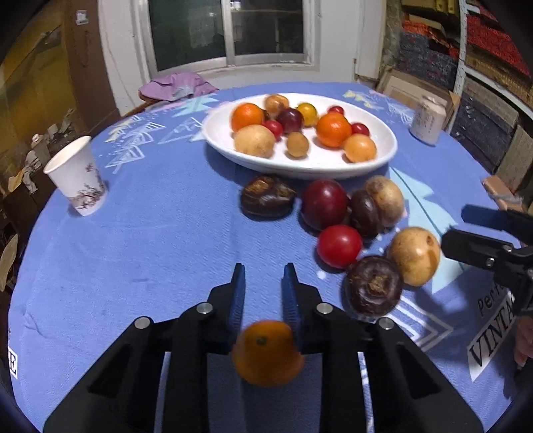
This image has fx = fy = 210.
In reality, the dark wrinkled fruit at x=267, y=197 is 4.4 centimetres wide.
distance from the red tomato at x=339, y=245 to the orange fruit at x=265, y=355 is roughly 8.0 centimetres
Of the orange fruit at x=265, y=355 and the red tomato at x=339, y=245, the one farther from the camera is the red tomato.
